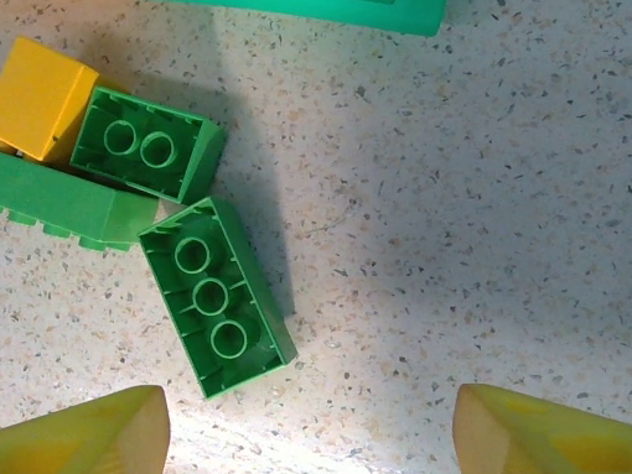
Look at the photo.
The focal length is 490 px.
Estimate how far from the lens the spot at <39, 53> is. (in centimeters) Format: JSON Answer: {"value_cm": 17.2}
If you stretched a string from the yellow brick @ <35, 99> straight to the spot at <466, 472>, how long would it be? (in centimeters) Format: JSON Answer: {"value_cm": 17.9}
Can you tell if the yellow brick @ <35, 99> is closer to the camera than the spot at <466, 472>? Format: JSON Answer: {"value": false}
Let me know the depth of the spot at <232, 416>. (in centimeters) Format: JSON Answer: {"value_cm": 18.7}
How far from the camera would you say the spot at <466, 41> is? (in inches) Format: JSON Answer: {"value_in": 7.0}
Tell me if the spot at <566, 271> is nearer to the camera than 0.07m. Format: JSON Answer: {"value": false}
